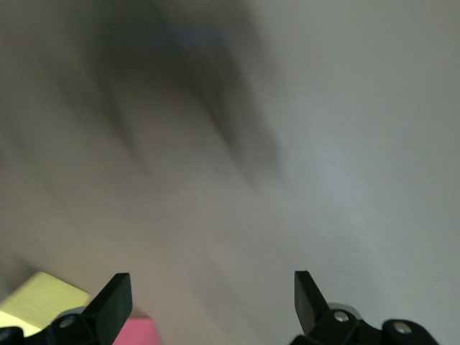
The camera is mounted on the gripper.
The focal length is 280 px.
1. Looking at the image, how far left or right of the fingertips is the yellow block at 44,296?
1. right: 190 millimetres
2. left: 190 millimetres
2. left: 190 millimetres
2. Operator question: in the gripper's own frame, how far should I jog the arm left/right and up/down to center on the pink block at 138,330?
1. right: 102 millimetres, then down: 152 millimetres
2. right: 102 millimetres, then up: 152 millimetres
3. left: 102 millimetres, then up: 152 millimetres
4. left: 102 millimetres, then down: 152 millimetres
4. left: 102 millimetres, then down: 152 millimetres
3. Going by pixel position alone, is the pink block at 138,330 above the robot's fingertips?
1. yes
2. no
2. no
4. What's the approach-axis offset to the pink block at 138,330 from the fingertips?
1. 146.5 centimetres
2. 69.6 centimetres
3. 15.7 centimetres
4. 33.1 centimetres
3. 15.7 centimetres
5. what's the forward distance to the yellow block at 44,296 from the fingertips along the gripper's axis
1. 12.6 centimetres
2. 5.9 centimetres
1. 12.6 centimetres
